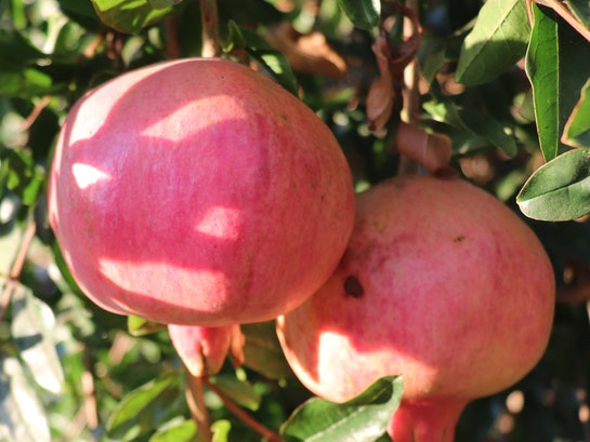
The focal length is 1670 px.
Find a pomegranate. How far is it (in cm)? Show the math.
Position in the image: (198, 200)
Edge pixels: (56, 146), (340, 254)
Apparent size = √((340 - 56)² + (254 - 146)²) = 304 px
True size ≈ 8.4 cm
Distance = focal length × true size / apparent size = 1670 × 8.4 / 304 = 46.1 cm
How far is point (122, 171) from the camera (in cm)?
46.0
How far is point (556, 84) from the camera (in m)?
0.448
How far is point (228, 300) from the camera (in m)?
0.463
